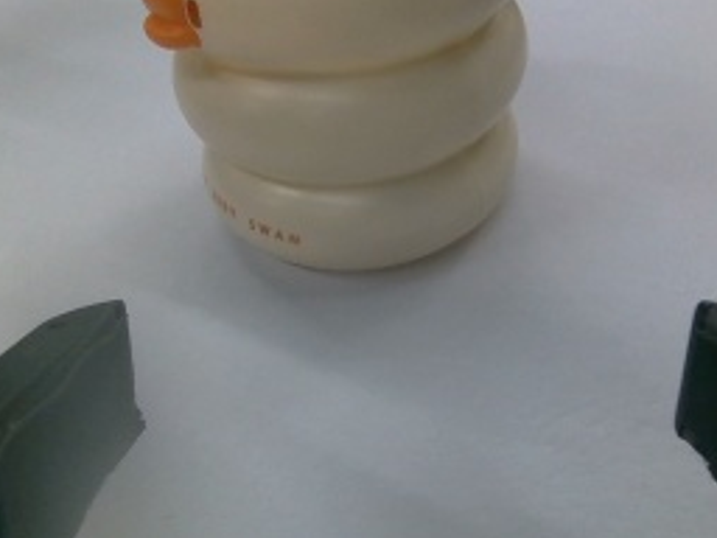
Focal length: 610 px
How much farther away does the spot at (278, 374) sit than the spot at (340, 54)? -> 3.1 cm
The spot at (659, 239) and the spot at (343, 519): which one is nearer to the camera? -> the spot at (343, 519)
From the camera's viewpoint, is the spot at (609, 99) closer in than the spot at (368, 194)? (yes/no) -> no
